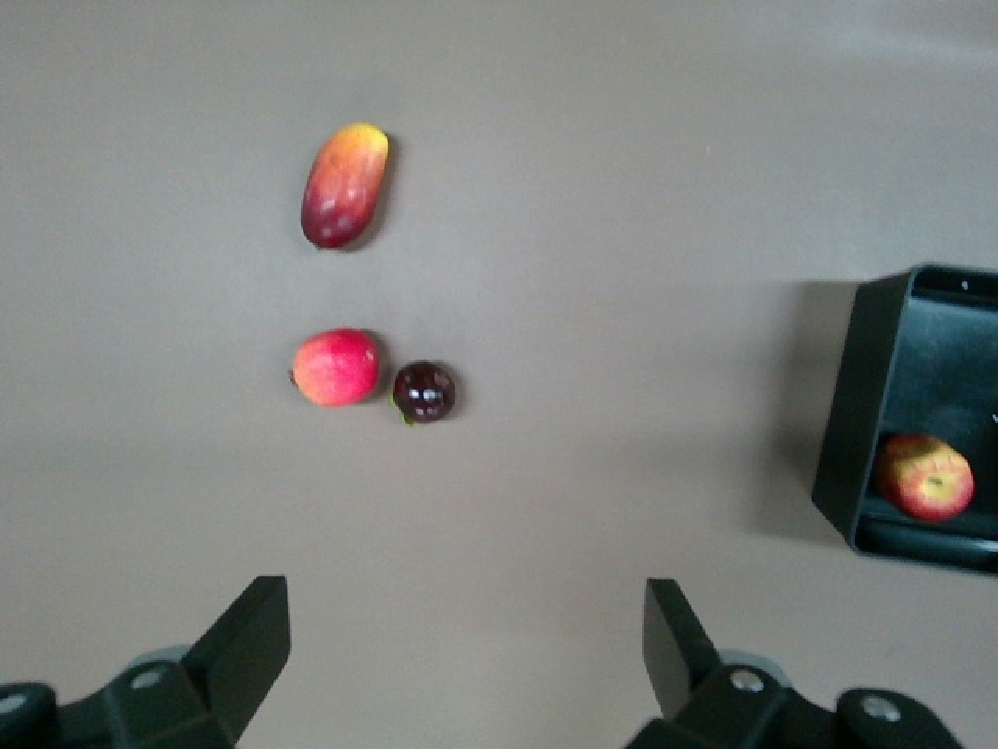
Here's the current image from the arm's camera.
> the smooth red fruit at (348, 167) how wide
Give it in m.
About 0.062 m
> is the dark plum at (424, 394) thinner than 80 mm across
Yes
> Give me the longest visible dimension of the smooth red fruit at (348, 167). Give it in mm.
About 116 mm
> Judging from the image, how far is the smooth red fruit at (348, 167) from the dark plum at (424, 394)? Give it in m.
About 0.216 m
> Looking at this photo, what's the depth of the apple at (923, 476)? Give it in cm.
About 51.7 cm
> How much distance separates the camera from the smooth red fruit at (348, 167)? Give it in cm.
About 54.3 cm
